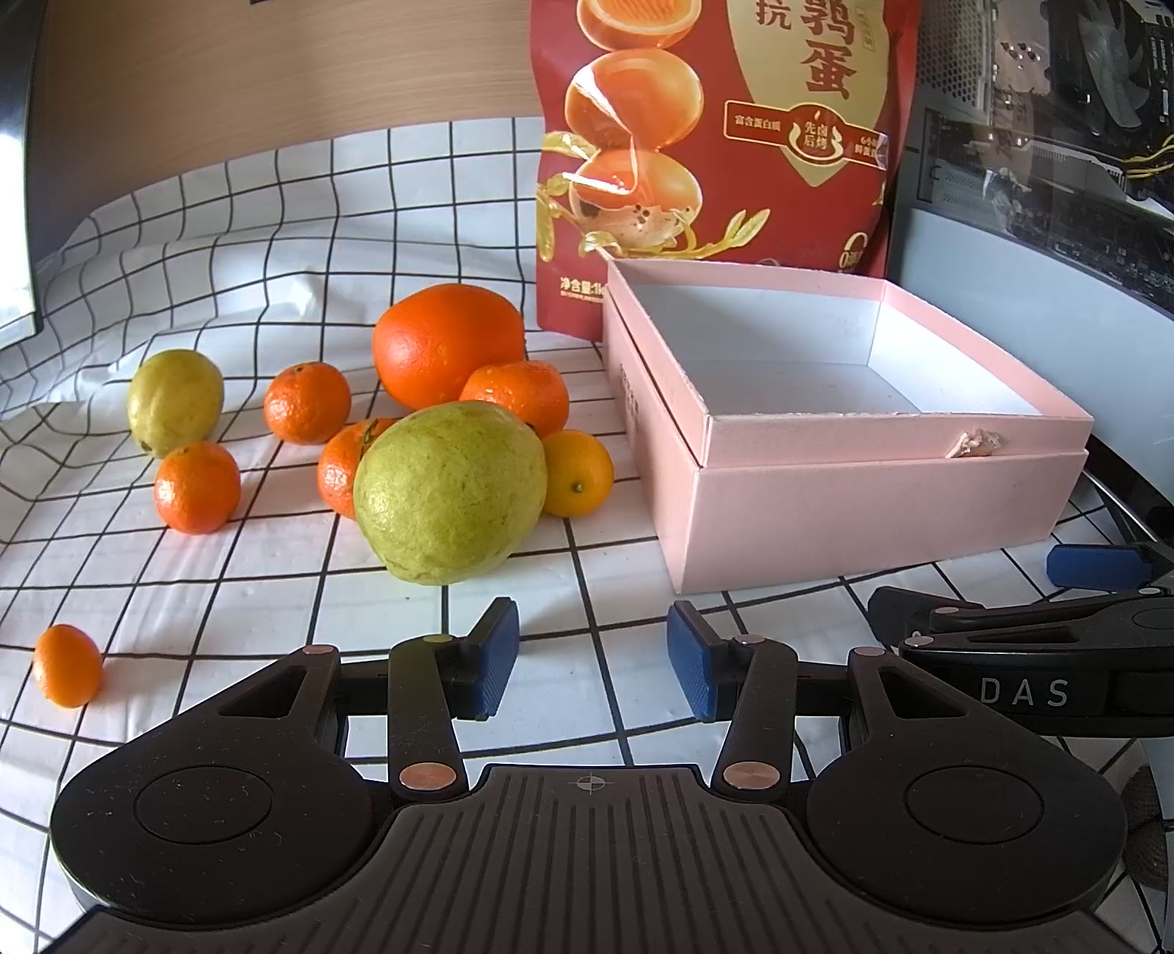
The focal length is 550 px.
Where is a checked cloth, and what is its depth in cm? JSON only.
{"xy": [219, 587], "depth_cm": 17.7}
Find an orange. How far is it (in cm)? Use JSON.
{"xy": [447, 346], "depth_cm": 24.6}
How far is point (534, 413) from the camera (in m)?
0.231
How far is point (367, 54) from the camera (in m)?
0.294
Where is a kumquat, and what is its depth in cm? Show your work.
Position in the image: (579, 472)
Edges: (577, 430), (579, 517)
Apparent span = √((579 - 577)² + (517 - 430)²) = 87 px
Real span ≈ 3.3 cm
Depth = focal length × real span / apparent span = 550 × 3.3 / 87 = 20.9 cm
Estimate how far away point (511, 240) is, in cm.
39.6
